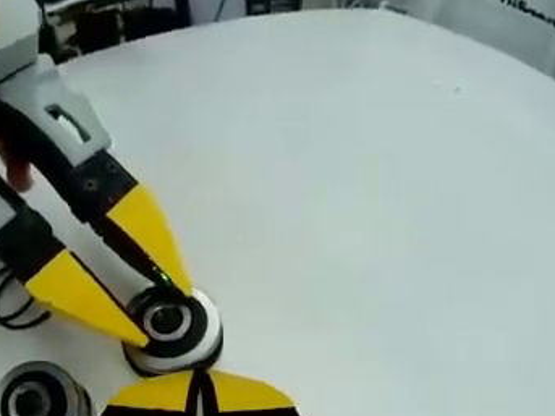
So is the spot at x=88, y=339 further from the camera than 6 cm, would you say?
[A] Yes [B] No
[A] Yes
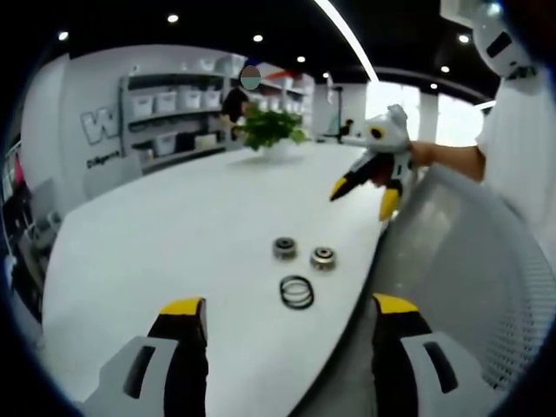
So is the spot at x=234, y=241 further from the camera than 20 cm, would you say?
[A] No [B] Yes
[B] Yes
